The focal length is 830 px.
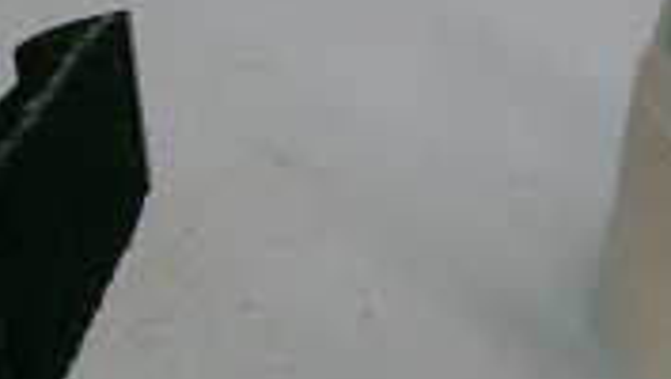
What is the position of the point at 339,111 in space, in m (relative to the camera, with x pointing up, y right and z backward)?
(0.037, 0.002, -0.386)

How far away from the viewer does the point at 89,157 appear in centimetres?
9.3

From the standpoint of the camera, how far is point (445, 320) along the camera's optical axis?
29.8cm

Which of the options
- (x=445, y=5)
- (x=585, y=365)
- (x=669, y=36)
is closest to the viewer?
(x=669, y=36)

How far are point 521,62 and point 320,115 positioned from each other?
0.102 meters

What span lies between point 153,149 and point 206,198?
45mm

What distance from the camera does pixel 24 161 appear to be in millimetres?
78

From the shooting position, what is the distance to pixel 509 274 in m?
0.309

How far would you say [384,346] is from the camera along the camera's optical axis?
11.57 inches

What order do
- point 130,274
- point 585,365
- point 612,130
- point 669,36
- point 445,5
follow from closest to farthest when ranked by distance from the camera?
point 669,36 → point 585,365 → point 130,274 → point 612,130 → point 445,5

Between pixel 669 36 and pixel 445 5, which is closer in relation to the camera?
pixel 669 36

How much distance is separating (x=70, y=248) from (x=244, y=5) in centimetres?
39.1

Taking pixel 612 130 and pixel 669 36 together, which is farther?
pixel 612 130

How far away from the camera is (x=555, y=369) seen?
0.279 m

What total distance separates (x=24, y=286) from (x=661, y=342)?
8.69 inches

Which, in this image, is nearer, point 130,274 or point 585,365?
point 585,365

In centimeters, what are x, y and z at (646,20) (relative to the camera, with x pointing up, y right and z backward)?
(8.7, 16.0, -41.0)

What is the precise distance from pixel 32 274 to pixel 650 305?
0.211 metres

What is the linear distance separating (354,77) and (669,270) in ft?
0.673

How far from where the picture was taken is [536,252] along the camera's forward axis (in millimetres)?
315

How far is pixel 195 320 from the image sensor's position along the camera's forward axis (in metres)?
0.312

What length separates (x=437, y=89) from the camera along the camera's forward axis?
0.390 meters

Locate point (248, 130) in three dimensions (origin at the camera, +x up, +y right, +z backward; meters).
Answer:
(0.028, -0.040, -0.385)
